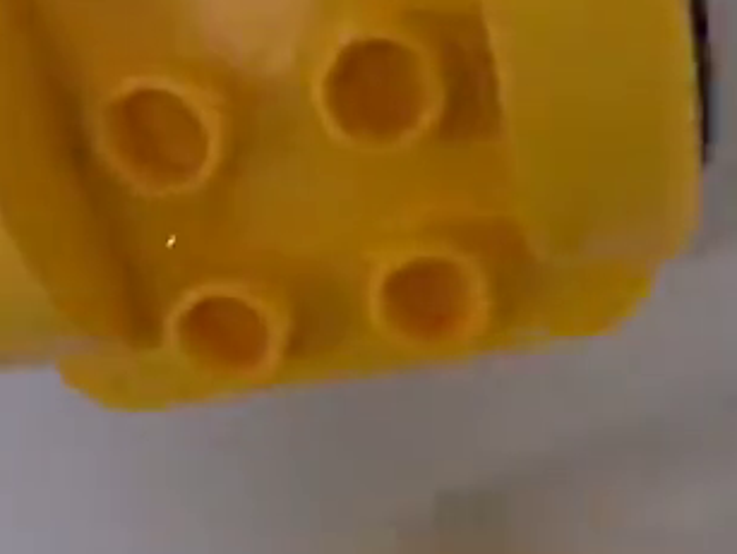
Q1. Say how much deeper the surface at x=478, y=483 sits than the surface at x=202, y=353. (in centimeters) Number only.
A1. 3.2

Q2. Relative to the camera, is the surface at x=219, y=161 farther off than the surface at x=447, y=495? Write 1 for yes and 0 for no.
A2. 0

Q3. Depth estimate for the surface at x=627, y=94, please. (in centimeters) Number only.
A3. 5.6

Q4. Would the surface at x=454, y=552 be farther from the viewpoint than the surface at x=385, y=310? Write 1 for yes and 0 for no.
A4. 1

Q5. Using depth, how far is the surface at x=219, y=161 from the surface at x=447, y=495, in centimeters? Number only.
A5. 5.6

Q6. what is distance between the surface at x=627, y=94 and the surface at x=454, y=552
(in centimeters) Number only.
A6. 7.2

